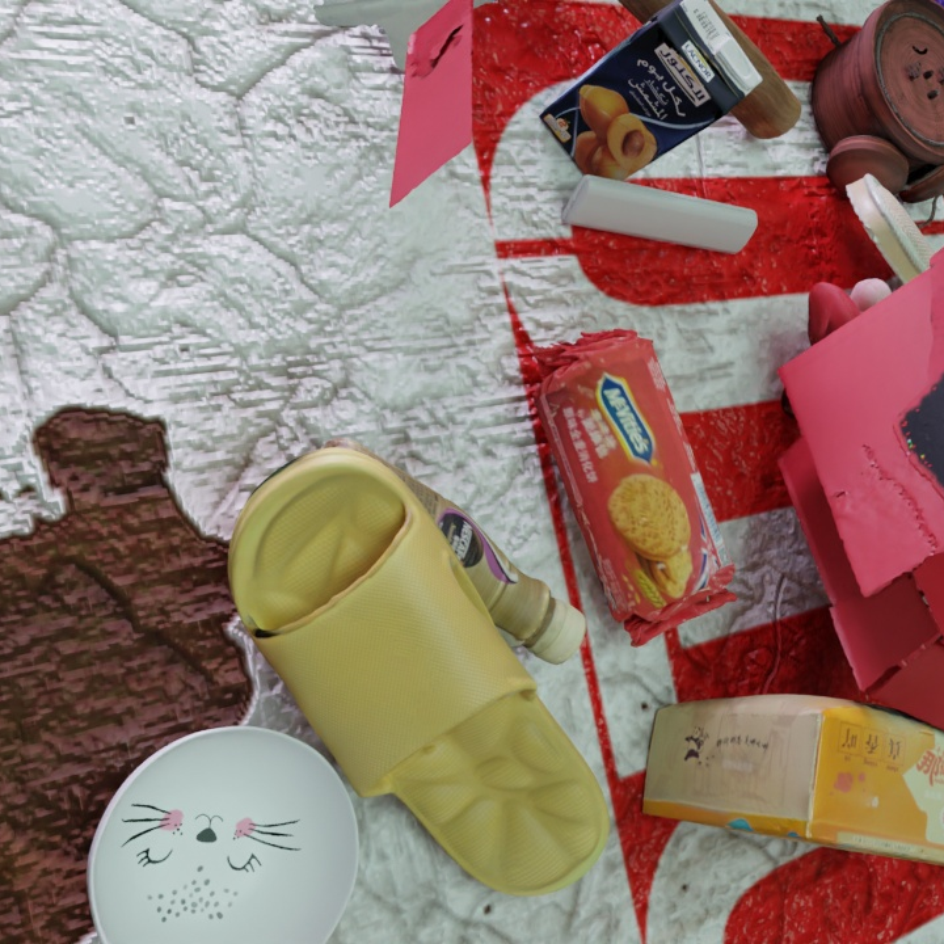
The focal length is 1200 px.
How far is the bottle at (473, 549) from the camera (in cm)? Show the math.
Edge pixels: (333, 439), (577, 653)
Actual size ≈ 16.5 cm
Size in the image = √((577 − 333)² + (653 − 439)²) = 325 px
Distance = focal length × actual size / size in the image = 1200 × 16.5 / 325 = 60.9 cm
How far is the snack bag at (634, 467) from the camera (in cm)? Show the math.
Edge pixels: (582, 335), (684, 621)
Actual size ≈ 17.2 cm
Size in the image = √((684 − 582)² + (621 − 335)²) = 304 px
Distance = focal length × actual size / size in the image = 1200 × 17.2 / 304 = 67.9 cm
